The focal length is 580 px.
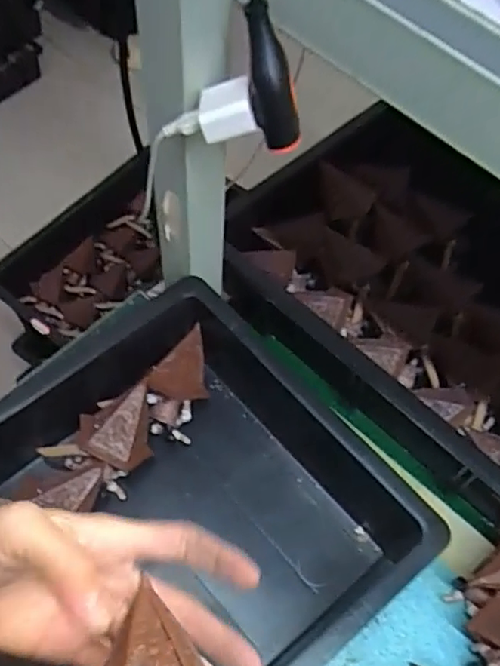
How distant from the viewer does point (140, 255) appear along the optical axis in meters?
1.053

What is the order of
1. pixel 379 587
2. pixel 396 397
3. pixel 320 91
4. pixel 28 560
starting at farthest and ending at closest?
1. pixel 320 91
2. pixel 396 397
3. pixel 379 587
4. pixel 28 560

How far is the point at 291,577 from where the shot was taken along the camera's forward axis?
478 mm

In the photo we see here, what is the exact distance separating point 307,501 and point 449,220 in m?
0.347

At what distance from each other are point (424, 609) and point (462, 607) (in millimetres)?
31

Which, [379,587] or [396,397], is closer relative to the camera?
[379,587]

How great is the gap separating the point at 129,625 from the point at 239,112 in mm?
293

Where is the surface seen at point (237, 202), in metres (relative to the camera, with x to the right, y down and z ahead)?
(-0.013, -0.125, 0.637)

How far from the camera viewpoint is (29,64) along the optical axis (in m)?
1.746

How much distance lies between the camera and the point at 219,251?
520 mm

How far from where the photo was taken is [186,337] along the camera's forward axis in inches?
21.08

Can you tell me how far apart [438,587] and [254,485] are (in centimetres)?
18.5

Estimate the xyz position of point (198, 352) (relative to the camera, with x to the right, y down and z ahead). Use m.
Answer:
(-0.047, 0.025, 0.534)

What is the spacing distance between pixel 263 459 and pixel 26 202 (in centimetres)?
140.2

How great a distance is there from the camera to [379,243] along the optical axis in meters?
0.678

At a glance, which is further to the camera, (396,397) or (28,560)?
(396,397)

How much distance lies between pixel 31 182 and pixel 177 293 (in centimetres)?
139.5

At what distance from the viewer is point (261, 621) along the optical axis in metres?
0.458

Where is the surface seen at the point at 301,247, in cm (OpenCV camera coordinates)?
(5.6, -8.3, 65.9)

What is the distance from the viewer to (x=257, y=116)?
1.243ft

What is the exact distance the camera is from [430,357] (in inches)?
23.47

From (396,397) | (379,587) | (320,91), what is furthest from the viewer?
(320,91)
